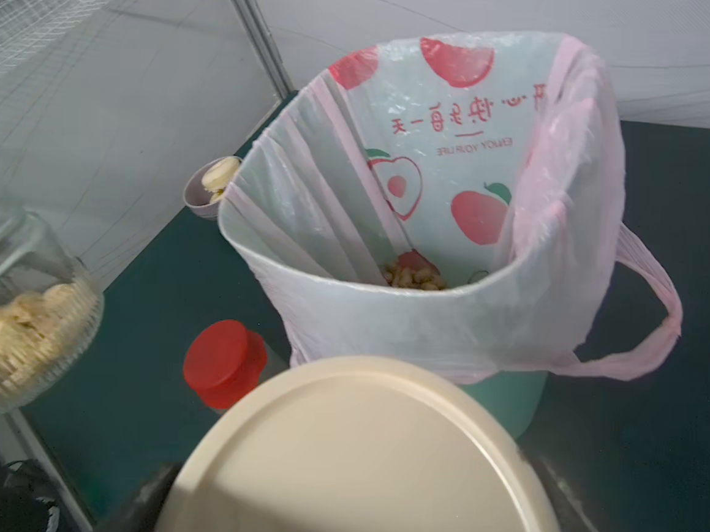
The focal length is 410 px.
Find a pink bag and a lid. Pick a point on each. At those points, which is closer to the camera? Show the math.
Pink bag: at (443, 148), depth ≈ 35.1 cm
Lid: at (358, 502), depth ≈ 8.9 cm
Comparison: 8.9 < 35.1
Answer: lid
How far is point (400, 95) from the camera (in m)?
0.349
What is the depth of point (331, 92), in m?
0.344
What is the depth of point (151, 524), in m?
0.084
